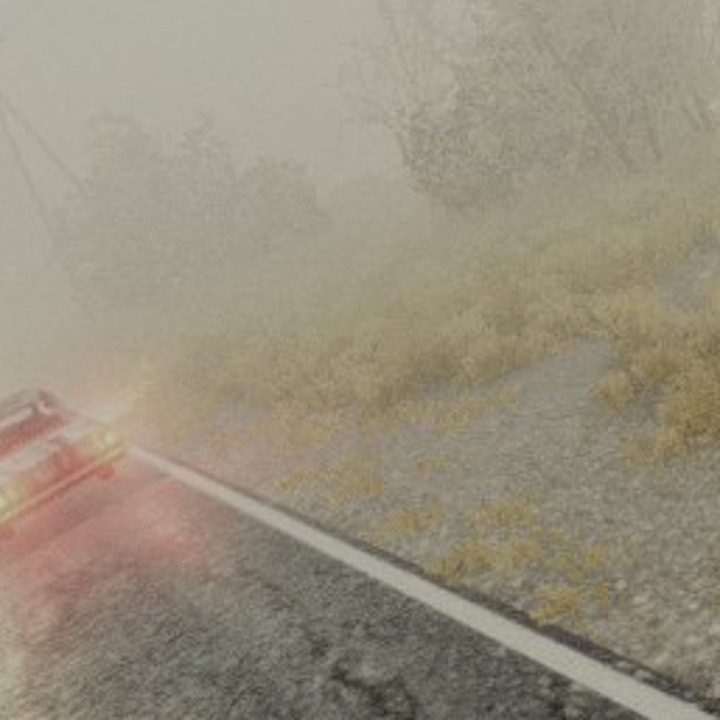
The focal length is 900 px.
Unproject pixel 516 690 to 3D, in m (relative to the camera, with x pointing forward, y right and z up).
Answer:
(4.48, 0.79, -1.66)

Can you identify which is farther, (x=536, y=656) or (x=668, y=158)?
(x=668, y=158)

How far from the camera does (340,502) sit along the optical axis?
8.23 metres

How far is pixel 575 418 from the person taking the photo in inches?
307

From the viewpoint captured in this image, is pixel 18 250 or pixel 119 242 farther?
pixel 18 250

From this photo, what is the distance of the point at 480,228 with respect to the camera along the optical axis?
17.9m

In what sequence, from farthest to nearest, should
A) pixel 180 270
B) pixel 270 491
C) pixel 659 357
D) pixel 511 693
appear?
pixel 180 270, pixel 270 491, pixel 659 357, pixel 511 693

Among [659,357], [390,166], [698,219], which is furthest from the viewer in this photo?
[390,166]

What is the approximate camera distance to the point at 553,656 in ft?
15.2

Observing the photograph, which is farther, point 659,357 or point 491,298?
point 491,298

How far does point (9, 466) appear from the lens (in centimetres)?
1055

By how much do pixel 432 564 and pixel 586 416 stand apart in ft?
7.34

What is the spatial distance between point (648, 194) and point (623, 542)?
9053 mm

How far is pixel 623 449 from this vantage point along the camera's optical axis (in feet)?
22.1

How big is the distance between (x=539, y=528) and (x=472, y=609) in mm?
1115

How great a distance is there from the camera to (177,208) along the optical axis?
110 feet

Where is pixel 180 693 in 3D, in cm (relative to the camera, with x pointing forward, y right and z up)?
(578, -114, -213)

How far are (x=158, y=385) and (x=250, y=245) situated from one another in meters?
14.7

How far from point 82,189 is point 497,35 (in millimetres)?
19312

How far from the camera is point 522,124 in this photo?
60.1 feet

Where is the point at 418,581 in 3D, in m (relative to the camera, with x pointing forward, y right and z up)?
(5.99, 0.40, -1.48)

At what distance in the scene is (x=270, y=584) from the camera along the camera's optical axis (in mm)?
6846

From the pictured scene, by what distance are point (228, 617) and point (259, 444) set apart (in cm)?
484
